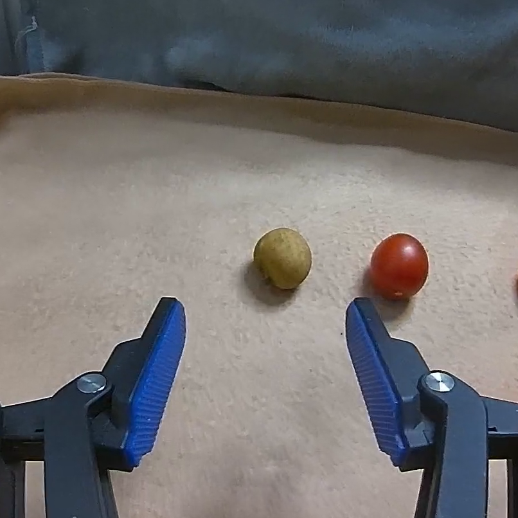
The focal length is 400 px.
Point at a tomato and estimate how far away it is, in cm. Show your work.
Location: (400, 258)
Edges: (398, 234), (398, 299)
Span in the image = 299 − 234 = 65 px
Physical span ≈ 3.2 cm
Distance = focal length × physical span / span in the image = 400 × 3.2 / 65 = 19.7 cm
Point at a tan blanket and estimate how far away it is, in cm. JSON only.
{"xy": [89, 199], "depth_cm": 20.9}
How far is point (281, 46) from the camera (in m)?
0.25
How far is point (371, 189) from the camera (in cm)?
24.6
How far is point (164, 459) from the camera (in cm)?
12.4
